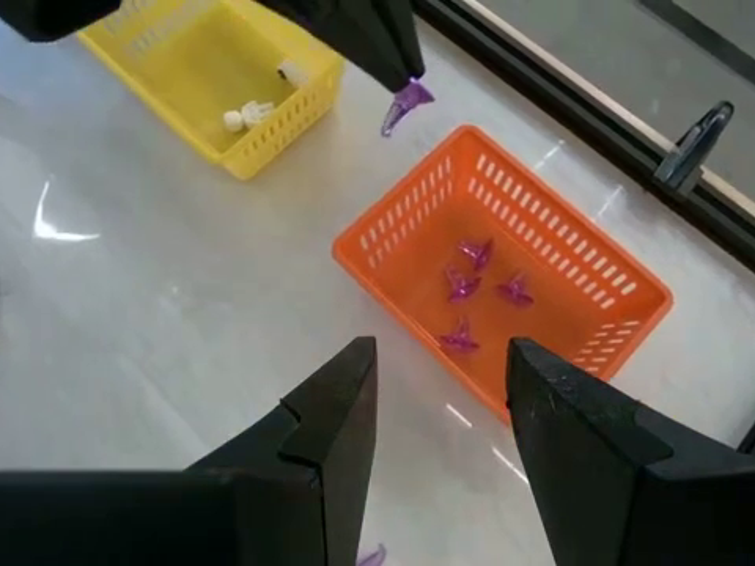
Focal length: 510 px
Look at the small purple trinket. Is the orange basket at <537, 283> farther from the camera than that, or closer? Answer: farther
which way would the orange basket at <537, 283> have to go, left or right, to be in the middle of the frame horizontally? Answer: left
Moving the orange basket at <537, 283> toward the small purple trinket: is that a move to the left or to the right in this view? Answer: left
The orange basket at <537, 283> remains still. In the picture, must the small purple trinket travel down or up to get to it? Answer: down
